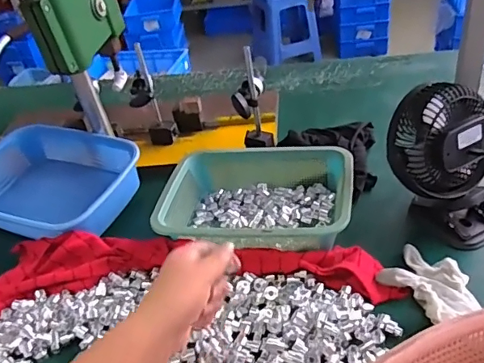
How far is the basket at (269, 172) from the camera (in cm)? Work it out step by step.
Endpoints: (157, 199), (352, 198)
Real size ≈ 29.1 cm
Size in the image = √((352 − 157)² + (199 − 198)²) = 195 px
Focal length ≈ 480 px
Distance from the camera = focal length × real size / size in the image = 480 × 29.1 / 195 = 71.6 cm
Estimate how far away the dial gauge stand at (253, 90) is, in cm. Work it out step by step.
Endpoints: (244, 47), (266, 148)
Real size ≈ 17.3 cm
Size in the image = √((266 − 244)² + (148 − 47)²) = 103 px
Distance from the camera = focal length × real size / size in the image = 480 × 17.3 / 103 = 80.6 cm
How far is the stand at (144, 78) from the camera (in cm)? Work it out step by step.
Endpoints: (134, 45), (175, 140)
Real size ≈ 18.8 cm
Size in the image = √((175 − 134)² + (140 − 45)²) = 103 px
Distance from the camera = focal length × real size / size in the image = 480 × 18.8 / 103 = 87.6 cm
